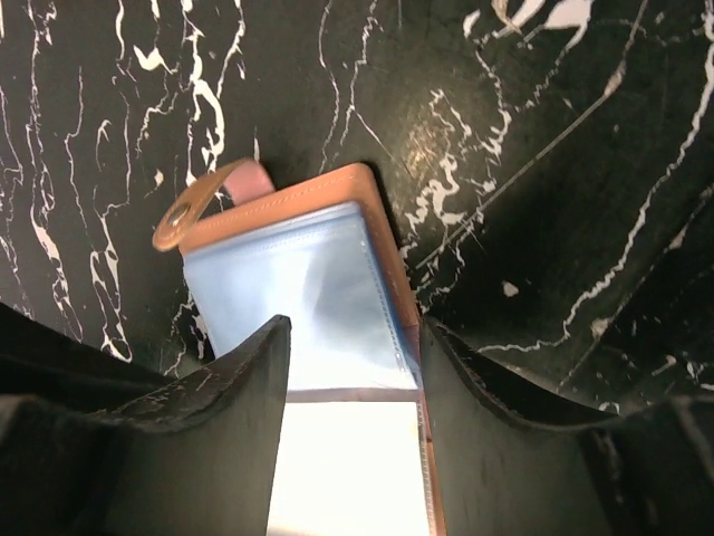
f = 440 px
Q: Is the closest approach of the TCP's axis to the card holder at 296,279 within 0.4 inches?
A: no
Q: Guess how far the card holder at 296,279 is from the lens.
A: roughly 6.4 inches
